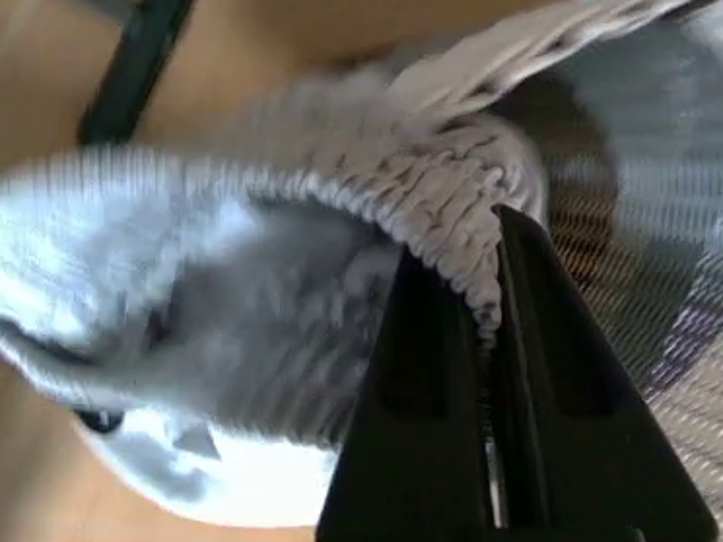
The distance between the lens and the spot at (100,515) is 0.627 metres.
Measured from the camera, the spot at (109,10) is 0.526 metres away.
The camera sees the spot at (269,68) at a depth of 0.588 metres.
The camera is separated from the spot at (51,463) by 0.598 metres.
